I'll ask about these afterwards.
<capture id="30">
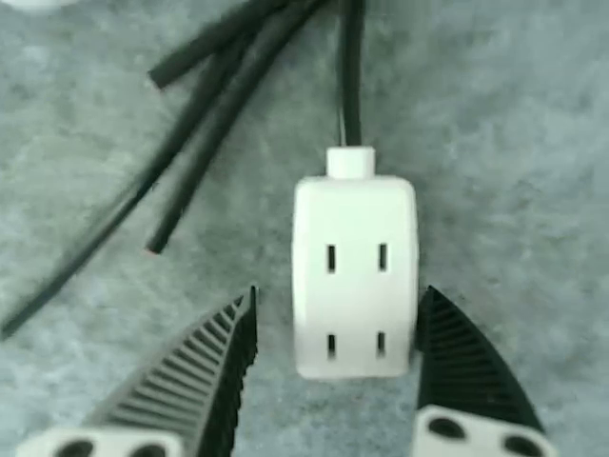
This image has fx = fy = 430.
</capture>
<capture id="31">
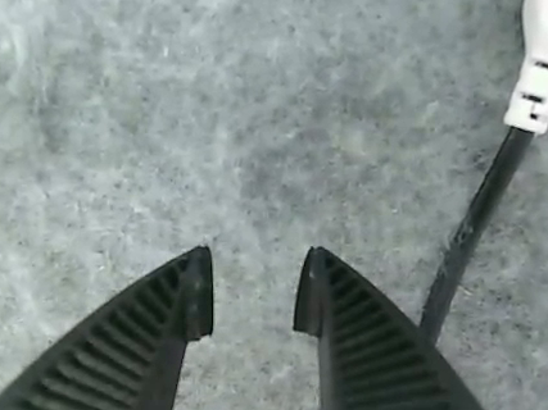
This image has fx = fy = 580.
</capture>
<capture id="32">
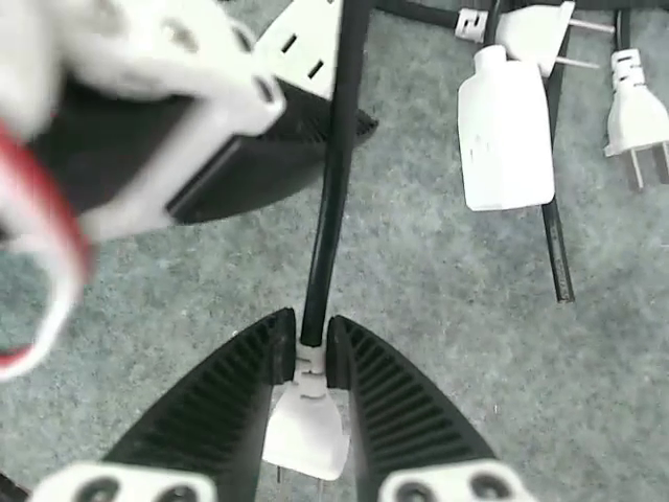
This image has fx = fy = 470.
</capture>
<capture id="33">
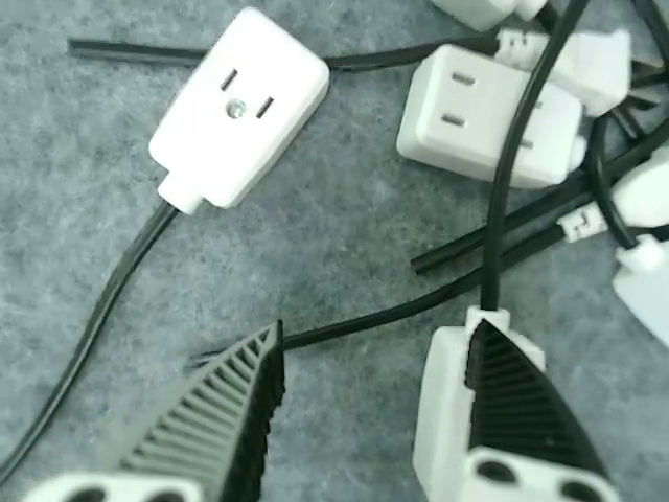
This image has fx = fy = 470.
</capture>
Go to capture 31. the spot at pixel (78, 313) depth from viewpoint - 6.0 inches.
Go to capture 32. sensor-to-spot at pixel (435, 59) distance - 7.4 inches.
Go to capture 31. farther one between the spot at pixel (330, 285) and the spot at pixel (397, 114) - The spot at pixel (397, 114).
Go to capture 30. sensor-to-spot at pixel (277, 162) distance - 4.9 inches.
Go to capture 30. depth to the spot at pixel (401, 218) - 4.1 inches.
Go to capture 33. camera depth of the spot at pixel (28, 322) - 4.9 inches.
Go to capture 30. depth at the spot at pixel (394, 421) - 5.8 inches.
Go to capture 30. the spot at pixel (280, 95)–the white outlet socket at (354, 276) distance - 2.1 inches.
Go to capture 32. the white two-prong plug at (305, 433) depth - 5.2 inches.
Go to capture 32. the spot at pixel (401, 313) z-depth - 8.0 inches.
